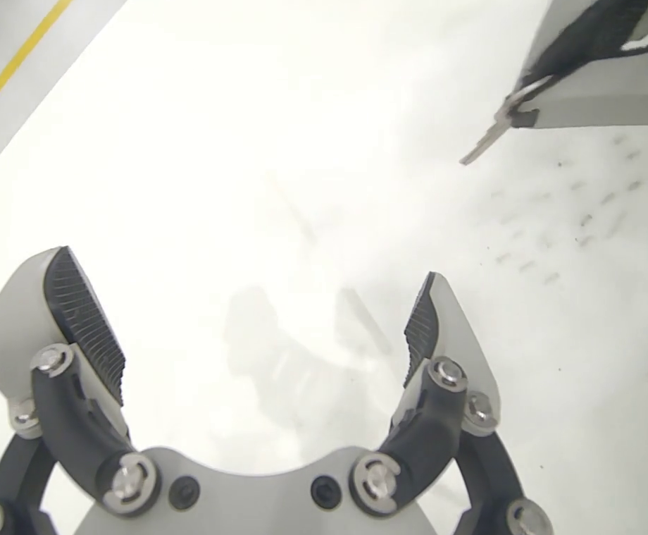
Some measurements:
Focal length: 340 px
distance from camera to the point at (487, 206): 19.6 cm
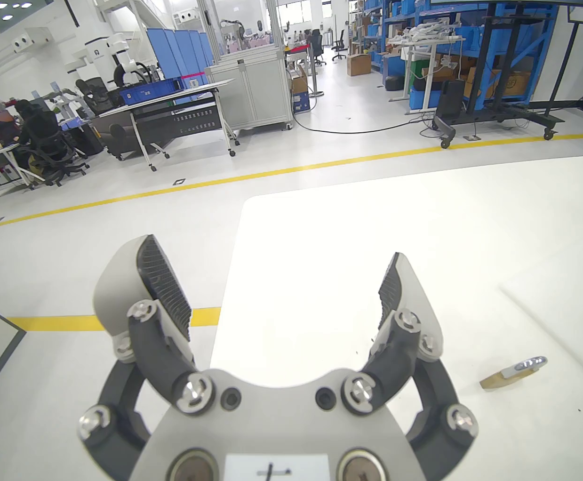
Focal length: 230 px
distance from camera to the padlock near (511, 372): 20.6 cm
